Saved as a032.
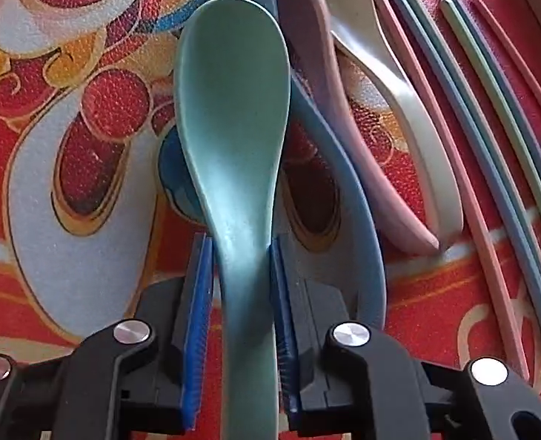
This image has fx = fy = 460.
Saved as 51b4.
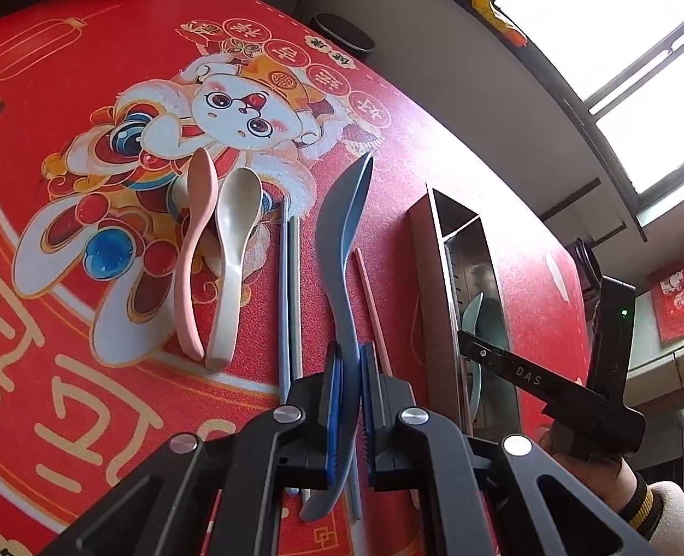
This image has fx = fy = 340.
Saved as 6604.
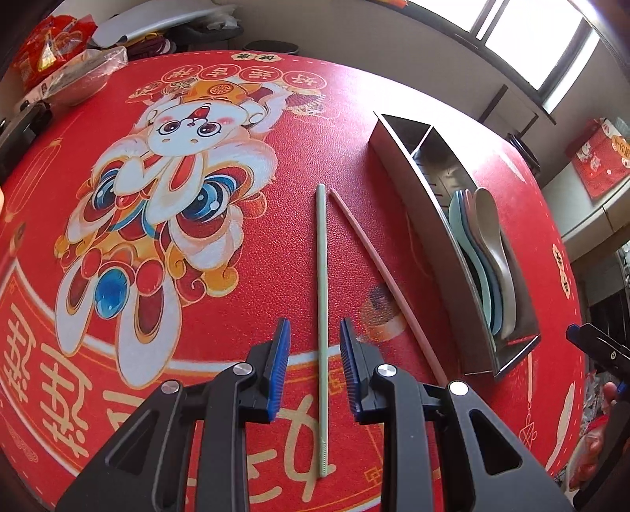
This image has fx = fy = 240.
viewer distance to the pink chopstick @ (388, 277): 7.0 inches.
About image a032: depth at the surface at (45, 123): 5.3 inches.
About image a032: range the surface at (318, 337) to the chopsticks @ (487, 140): 6.3 inches.
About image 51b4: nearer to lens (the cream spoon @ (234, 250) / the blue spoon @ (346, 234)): The blue spoon.
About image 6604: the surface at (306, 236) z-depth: 7.2 inches.
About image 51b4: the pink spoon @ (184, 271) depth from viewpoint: 7.3 inches.
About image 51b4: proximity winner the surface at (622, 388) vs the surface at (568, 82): The surface at (622, 388).
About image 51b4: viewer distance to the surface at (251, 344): 8.3 inches.
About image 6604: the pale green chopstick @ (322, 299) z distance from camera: 6.4 inches.
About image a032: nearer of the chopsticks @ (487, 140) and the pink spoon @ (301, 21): The pink spoon.
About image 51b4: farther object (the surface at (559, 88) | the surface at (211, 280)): The surface at (559, 88).
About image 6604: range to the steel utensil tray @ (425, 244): 7.8 inches.
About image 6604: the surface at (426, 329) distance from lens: 6.7 inches.
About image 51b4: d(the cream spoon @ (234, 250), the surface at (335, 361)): 5.5 inches.
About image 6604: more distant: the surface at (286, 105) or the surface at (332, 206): The surface at (286, 105).
